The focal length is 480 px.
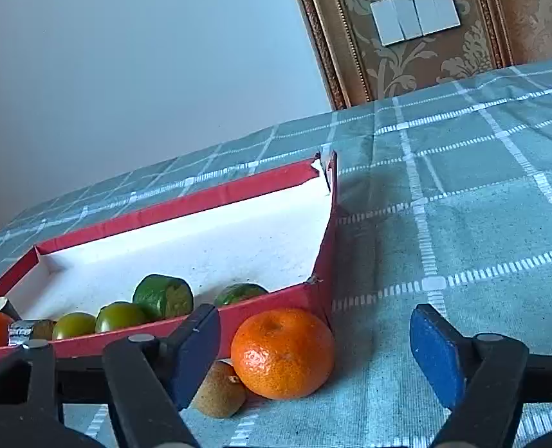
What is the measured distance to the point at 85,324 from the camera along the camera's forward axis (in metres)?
0.270

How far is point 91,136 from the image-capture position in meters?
0.951

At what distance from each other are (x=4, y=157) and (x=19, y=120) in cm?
9.4

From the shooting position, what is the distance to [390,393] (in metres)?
0.183

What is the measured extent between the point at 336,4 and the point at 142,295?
2.361ft

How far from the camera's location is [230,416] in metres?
0.201

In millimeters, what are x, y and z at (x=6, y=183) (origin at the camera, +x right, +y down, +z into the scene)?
(-621, -85, 980)

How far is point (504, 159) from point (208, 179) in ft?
1.160

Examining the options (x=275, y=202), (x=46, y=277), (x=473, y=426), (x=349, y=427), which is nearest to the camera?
(x=473, y=426)

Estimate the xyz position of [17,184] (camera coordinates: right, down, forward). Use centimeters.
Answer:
(-59.1, -8.3, 98.1)

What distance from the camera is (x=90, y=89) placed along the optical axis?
3.006ft

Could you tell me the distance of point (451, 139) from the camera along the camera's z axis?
42.4cm

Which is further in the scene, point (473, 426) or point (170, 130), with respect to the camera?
point (170, 130)

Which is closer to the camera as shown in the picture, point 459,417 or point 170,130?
point 459,417

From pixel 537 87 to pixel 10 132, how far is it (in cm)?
100.8

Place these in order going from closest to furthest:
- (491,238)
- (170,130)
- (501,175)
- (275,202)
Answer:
(491,238)
(501,175)
(275,202)
(170,130)

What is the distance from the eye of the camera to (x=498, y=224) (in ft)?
0.876

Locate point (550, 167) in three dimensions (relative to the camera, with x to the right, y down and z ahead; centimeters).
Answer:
(19.7, -3.9, 30.5)

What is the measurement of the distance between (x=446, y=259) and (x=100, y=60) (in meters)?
0.860

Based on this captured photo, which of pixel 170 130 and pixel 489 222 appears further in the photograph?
pixel 170 130

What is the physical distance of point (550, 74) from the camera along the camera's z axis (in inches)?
20.28

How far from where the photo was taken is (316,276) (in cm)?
23.0

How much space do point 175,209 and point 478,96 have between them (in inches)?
14.65
